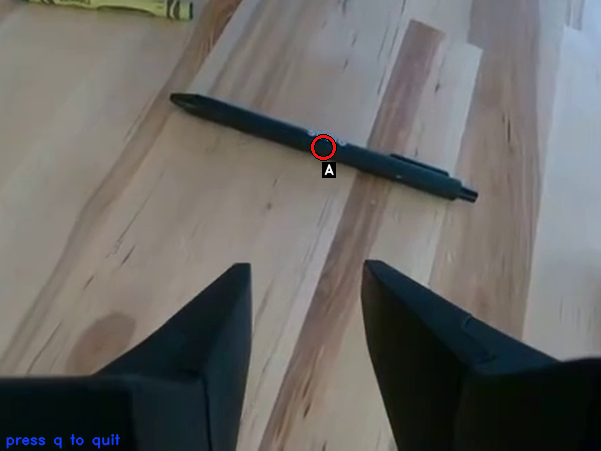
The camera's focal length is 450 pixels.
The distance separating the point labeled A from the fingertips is 10 centimetres.
